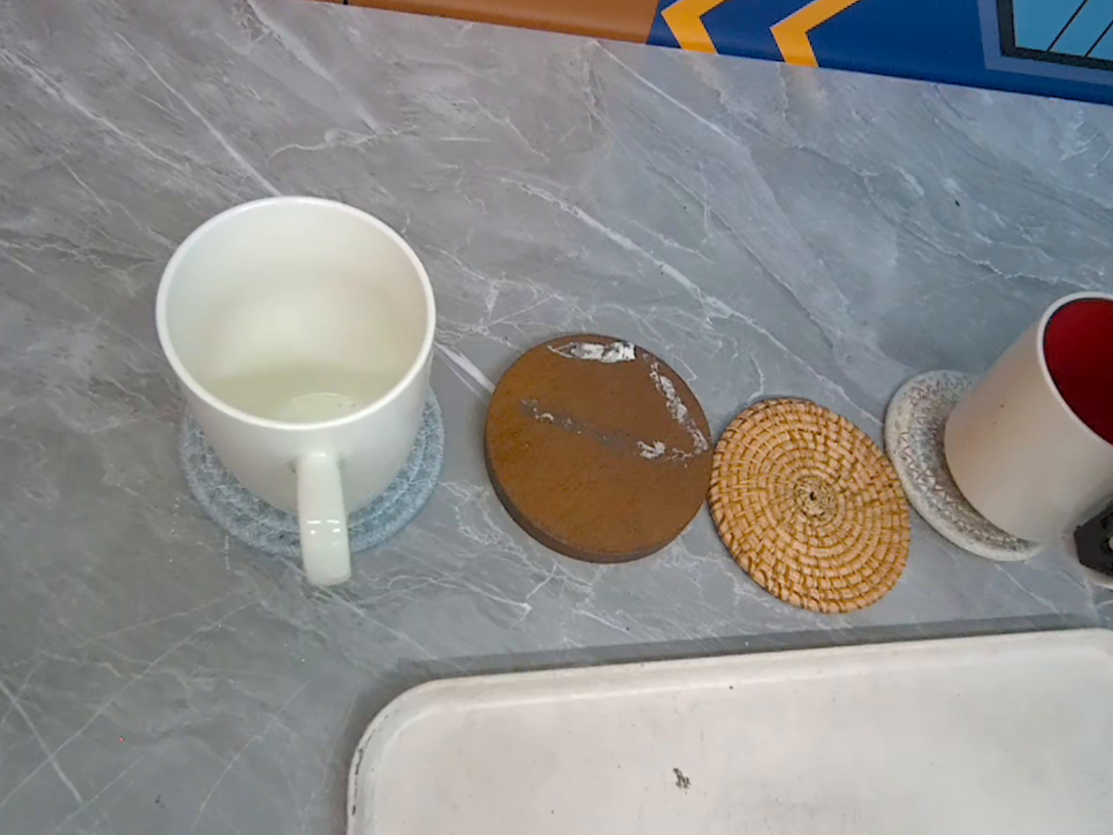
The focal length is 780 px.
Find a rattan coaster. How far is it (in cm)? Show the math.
Pixel: (803, 494)
Opposite edges: (730, 427), (891, 588)
Size in pixels = √((891 - 730)² + (588 - 427)²) = 228 px
Physical size ≈ 10.6 cm
Distance from the camera = focal length × physical size / size in pixels = 780 × 10.6 / 228 = 36.3 cm
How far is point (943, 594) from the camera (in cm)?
38.4
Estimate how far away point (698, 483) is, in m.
0.36
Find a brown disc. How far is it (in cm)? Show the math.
Pixel: (596, 427)
Opposite edges: (486, 425), (711, 470)
Size in pixels = √((711 - 486)² + (470 - 425)²) = 229 px
Physical size ≈ 10.7 cm
Distance from the camera = focal length × physical size / size in pixels = 780 × 10.7 / 229 = 36.4 cm
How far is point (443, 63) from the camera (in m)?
0.46
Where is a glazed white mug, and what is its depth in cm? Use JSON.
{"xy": [1096, 393], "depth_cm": 39.3}
